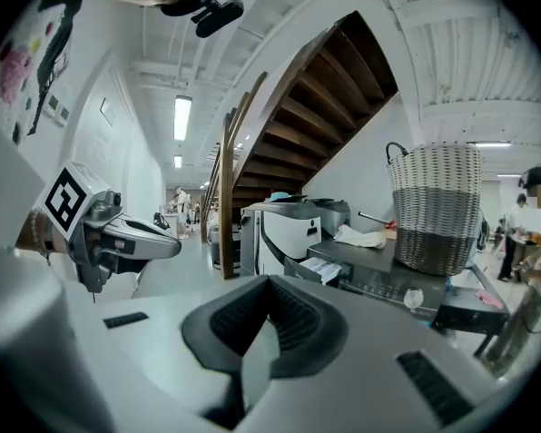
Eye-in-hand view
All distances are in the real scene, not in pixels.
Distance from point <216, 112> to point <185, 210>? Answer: Approx. 315.5 centimetres.
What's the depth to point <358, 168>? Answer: Approx. 163.8 centimetres.
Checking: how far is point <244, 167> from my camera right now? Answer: Approx. 152.1 centimetres.
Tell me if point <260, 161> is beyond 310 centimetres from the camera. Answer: Nope.
